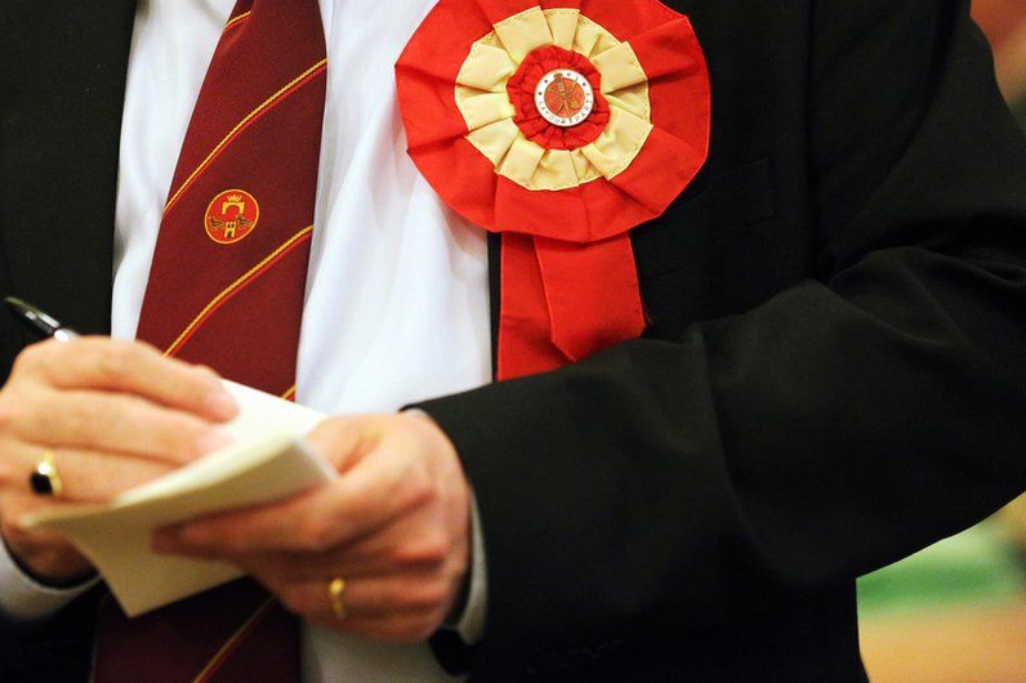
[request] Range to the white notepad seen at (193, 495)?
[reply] Approximately 91.6 cm
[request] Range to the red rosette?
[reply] Approximately 115.2 cm
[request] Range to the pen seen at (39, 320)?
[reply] Approximately 105.6 cm
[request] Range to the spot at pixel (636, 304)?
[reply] Approximately 114.2 cm
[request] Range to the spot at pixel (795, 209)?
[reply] Approximately 116.7 cm
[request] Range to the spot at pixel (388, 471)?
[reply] Approximately 95.6 cm
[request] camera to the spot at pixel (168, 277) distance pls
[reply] Approximately 113.4 cm
